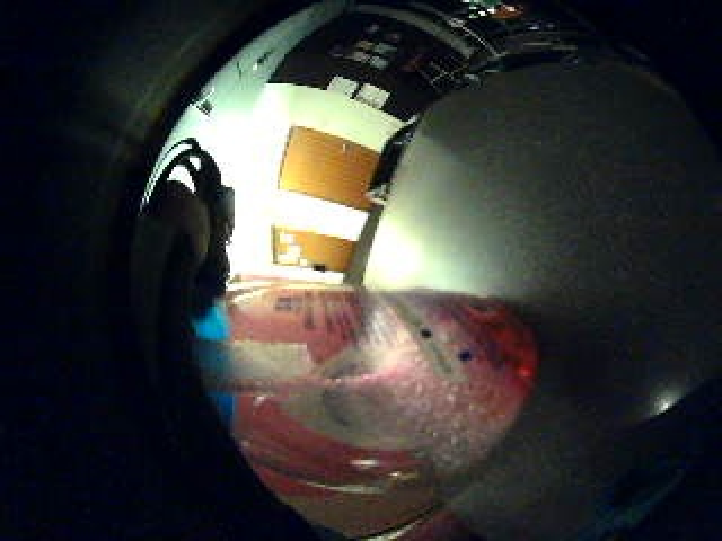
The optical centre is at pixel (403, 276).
distance camera to pixel column 326, row 418: 2 centimeters
distance camera to pixel column 317, row 409: 2 centimeters
